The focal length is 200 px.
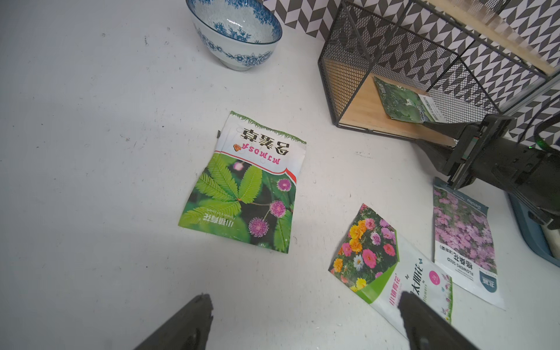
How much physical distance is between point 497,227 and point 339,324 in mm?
373

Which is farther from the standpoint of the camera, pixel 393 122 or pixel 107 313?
pixel 393 122

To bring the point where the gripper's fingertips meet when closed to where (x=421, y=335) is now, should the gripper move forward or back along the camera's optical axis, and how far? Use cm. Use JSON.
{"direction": "back", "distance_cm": 2.3}

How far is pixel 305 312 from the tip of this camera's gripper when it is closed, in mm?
111

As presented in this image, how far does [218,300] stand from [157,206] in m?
0.10

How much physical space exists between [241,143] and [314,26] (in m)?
0.36

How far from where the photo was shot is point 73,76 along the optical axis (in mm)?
206

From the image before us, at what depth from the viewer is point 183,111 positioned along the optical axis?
23.2 cm

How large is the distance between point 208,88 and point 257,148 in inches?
4.14

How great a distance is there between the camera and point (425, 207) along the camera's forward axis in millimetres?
312

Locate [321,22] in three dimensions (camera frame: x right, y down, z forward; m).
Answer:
(0.066, -0.327, 0.427)

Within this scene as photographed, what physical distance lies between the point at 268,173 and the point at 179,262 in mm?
122

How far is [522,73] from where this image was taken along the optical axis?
569 mm

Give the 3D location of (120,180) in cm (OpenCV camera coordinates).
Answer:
(-15.5, -0.2, 17.8)

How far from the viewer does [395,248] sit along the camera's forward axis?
9.99 inches

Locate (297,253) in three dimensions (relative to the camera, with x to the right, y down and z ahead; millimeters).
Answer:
(7, 70, 207)

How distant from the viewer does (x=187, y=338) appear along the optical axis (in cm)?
7.3

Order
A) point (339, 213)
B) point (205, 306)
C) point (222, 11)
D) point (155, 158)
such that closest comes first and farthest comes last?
point (205, 306)
point (155, 158)
point (339, 213)
point (222, 11)

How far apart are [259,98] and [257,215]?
170 millimetres

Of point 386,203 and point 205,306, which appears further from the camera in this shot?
point 386,203

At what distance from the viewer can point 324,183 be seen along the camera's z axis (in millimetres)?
261

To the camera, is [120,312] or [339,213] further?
[339,213]

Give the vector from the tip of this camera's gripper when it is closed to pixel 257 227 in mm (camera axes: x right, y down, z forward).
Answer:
(-34, -7, 106)

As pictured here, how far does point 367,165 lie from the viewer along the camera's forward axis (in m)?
0.31

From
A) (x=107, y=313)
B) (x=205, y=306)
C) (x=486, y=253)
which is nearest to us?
(x=205, y=306)

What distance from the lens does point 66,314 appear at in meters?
0.13

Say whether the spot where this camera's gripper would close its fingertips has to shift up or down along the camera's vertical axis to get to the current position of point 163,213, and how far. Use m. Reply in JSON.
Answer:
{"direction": "up", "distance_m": 0.024}
